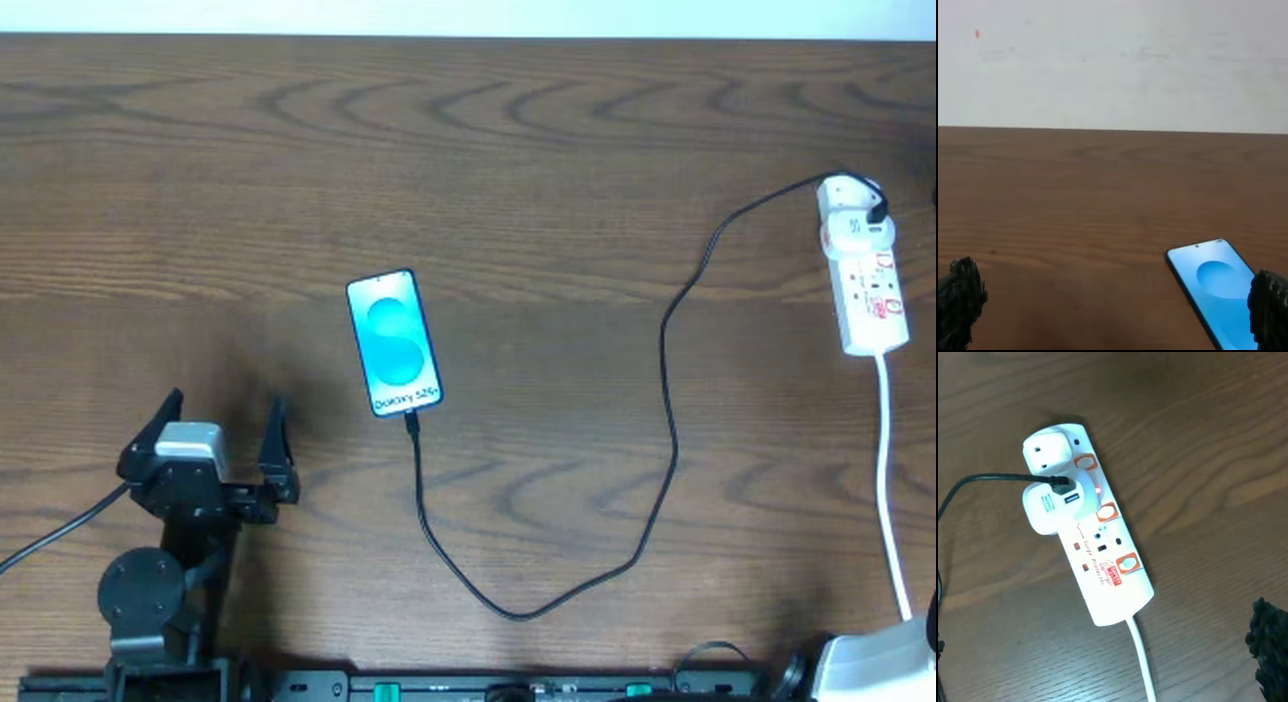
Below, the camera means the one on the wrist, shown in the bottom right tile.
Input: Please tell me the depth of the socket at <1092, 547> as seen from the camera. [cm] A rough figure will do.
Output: 31 cm.
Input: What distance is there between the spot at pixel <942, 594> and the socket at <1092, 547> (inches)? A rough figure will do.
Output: 7 in.
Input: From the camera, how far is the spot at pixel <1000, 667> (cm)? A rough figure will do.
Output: 33 cm.
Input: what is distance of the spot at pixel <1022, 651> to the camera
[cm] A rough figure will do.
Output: 33 cm.
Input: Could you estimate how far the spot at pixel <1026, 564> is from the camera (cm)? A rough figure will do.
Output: 34 cm.
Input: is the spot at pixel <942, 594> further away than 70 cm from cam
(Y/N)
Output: N.
